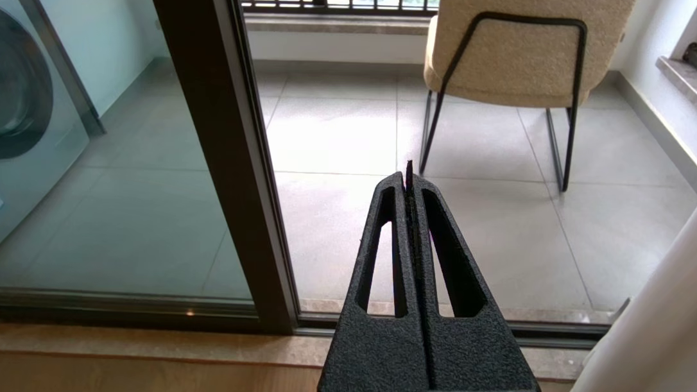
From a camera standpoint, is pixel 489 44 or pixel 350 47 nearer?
pixel 489 44

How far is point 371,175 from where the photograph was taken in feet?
5.697

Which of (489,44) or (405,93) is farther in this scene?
(405,93)

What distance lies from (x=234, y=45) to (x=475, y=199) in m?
1.177

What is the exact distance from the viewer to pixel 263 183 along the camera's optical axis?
0.834 meters

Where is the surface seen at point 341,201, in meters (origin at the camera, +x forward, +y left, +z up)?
(1.642, 0.029, -0.023)

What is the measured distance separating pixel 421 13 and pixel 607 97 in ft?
3.550

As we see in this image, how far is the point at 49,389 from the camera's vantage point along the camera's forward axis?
1113mm

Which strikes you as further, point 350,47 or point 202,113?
point 350,47

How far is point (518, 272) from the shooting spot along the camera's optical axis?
1.333 m

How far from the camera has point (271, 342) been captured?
117.7cm

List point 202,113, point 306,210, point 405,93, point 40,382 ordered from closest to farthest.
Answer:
point 202,113, point 40,382, point 306,210, point 405,93

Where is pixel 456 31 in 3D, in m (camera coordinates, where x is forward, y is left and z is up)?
(1.314, -0.338, 0.519)

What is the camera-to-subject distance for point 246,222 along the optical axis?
0.872 m

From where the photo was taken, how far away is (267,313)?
111.8cm

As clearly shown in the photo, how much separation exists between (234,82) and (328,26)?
1.770 m

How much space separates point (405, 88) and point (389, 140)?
483 millimetres

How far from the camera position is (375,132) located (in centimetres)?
197.2

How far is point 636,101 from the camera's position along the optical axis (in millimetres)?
1981

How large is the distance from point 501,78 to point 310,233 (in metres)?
0.849

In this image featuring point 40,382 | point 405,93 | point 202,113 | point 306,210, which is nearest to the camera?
point 202,113

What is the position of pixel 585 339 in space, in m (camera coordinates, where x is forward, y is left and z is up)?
(1.127, -0.671, -0.408)

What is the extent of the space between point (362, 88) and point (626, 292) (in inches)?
61.83
